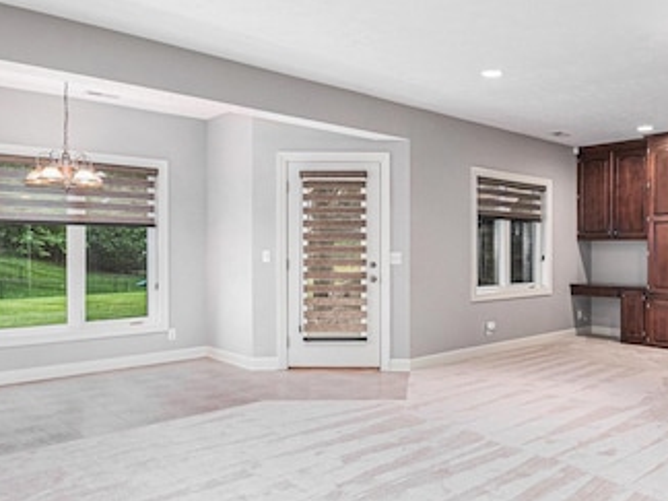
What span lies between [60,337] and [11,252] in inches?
36.0

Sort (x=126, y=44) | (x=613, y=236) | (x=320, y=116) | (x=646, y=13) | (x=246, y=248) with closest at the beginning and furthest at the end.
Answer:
(x=646, y=13)
(x=126, y=44)
(x=320, y=116)
(x=246, y=248)
(x=613, y=236)

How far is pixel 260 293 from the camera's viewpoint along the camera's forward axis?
21.0 feet

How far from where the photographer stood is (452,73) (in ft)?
15.8

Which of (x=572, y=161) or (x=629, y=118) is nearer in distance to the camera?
(x=629, y=118)

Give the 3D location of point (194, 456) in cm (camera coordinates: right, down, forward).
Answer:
(-80, 122, 391)

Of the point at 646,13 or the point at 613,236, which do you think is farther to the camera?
the point at 613,236

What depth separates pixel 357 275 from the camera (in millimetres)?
6312

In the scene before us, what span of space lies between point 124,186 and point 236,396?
2.69 metres

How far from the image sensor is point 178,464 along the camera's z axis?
378 cm

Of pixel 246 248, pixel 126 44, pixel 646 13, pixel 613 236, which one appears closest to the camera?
pixel 646 13

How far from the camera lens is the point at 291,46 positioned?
4223 mm

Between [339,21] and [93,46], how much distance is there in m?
1.55

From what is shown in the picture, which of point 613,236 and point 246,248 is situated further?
point 613,236

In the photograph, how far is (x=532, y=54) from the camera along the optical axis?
425 centimetres

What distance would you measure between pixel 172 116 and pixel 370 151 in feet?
7.45

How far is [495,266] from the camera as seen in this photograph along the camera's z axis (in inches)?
290

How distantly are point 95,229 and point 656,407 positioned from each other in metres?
5.49

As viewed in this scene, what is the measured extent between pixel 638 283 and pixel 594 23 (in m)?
5.27

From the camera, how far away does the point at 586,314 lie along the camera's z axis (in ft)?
27.3

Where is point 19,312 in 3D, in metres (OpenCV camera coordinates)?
(-2.88, 0.56, 6.27)

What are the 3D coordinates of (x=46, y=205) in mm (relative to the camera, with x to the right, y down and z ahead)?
(-2698, -449, 6335)

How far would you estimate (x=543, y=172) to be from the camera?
7.71 metres
